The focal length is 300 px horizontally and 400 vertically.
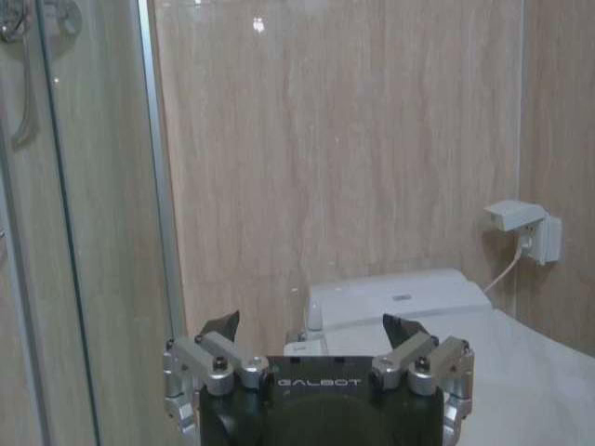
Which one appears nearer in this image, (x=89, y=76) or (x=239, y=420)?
(x=239, y=420)

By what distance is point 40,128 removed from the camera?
852 millimetres

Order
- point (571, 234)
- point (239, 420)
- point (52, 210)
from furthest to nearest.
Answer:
point (52, 210), point (571, 234), point (239, 420)

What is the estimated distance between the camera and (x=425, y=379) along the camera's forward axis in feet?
0.41

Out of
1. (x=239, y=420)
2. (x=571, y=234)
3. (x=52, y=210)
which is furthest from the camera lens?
(x=52, y=210)

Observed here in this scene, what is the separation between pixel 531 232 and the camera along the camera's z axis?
0.82 meters

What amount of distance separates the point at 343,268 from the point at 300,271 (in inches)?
5.17

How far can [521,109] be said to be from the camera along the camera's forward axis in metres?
0.90

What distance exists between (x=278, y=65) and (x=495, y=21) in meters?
0.64

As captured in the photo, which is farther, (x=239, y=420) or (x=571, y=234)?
(x=571, y=234)

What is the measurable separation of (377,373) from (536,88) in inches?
39.71

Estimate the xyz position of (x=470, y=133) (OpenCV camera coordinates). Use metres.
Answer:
(0.513, -0.220, 0.900)

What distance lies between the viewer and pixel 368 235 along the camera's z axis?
0.91 m

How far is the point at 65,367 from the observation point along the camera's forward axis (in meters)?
0.88

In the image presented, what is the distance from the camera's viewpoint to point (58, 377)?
881mm

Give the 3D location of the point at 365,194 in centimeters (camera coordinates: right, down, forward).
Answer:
(19.3, -7.9, 90.2)

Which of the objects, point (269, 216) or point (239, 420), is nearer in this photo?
point (239, 420)

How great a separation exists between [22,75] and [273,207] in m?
0.77

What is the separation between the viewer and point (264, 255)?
2.957ft

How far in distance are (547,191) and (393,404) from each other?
37.87 inches

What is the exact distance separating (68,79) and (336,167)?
76.3 centimetres

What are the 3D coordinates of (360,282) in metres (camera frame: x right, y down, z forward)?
(0.161, 0.110, 0.826)

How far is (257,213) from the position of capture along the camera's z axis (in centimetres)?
88.9
